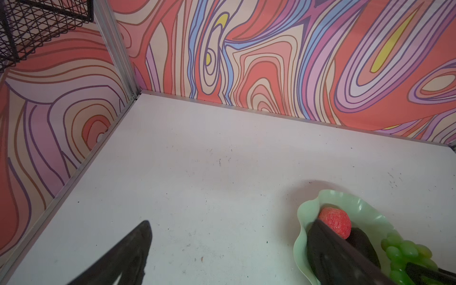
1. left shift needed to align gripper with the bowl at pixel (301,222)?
No.
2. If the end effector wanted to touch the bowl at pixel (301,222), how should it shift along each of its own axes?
Right 13.7 cm; down 17.4 cm; forward 13.9 cm.
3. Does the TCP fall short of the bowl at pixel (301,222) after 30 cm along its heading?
No.
